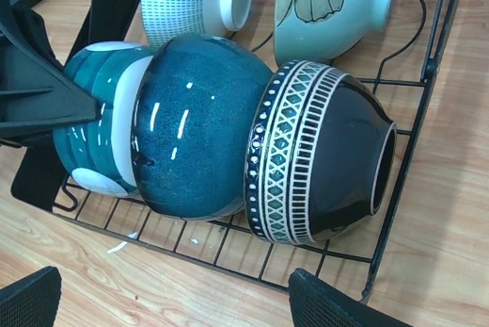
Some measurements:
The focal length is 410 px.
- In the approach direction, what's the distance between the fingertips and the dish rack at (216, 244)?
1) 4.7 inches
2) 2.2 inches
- 1
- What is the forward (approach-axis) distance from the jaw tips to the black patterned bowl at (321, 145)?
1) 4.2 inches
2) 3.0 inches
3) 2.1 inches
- 2
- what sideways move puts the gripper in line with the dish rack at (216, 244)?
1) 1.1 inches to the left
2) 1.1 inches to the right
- 2
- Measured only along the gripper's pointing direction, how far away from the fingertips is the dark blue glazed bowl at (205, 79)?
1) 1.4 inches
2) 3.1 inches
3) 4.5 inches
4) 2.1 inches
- 3
